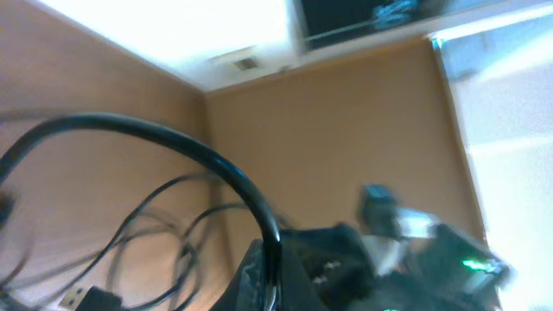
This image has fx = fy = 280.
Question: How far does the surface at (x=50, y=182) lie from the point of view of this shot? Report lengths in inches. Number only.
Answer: 16.6

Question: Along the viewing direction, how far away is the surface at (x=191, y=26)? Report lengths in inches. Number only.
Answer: 24.1

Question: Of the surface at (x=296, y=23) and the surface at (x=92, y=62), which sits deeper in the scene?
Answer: surface at (x=296, y=23)

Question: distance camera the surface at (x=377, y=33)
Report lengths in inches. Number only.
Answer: 35.9

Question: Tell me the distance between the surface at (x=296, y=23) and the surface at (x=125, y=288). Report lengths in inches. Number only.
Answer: 29.2

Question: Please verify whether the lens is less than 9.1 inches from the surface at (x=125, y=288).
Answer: No

